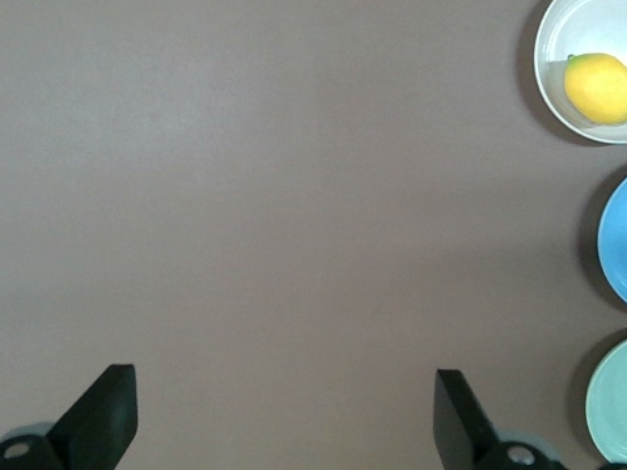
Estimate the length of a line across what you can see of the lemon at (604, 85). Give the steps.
Actual span ≈ 7.2 cm
Edges: (604, 54), (604, 123)
Span in the image = 123 - 54 = 69 px
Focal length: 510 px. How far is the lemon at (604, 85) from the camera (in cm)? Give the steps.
Depth = focal length * actual span / span in the image = 510 * 7.2 / 69 = 53.2 cm
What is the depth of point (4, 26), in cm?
59.5
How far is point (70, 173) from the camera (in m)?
0.614
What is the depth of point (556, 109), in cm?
56.6
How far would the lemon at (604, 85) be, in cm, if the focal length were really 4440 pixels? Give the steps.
Depth = focal length * actual span / span in the image = 4440 * 7.2 / 69 = 463.3 cm
